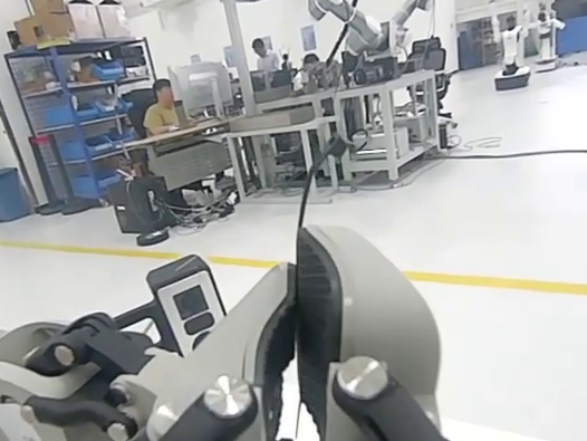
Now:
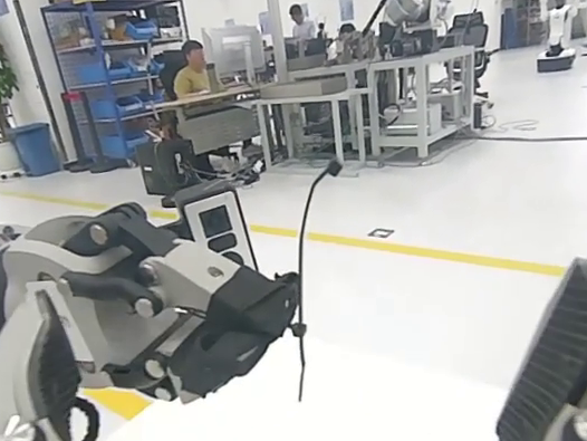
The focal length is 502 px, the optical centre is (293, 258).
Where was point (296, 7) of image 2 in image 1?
[259, 40]
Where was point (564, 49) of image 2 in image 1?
[519, 68]
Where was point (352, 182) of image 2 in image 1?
[326, 208]
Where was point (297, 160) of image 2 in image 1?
[270, 189]
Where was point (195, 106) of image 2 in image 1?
[166, 143]
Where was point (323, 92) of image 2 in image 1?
[291, 122]
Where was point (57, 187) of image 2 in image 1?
[28, 231]
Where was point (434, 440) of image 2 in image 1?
out of view
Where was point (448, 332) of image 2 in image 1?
hidden
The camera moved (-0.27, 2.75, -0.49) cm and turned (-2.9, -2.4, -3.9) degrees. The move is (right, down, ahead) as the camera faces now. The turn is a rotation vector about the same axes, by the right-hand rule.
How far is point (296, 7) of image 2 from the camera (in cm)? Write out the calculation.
In image 1: (259, 40)
Lens distortion: small
Corrected for the turn = (259, 40) rotated by (2.9, 2.4, 3.9) degrees = (296, 8)
Disparity in y = 8 - 7 = 1 px, too small to triangulate
Depth by eye ≈ 444.8 cm
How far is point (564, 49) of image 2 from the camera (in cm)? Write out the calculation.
In image 1: (519, 68)
Lens distortion: small
Corrected for the turn = (519, 68) rotated by (2.9, 2.4, 3.9) degrees = (564, 51)
Disparity in y = 51 - 49 = 2 px, too small to triangulate
Depth by eye ≈ 602.7 cm
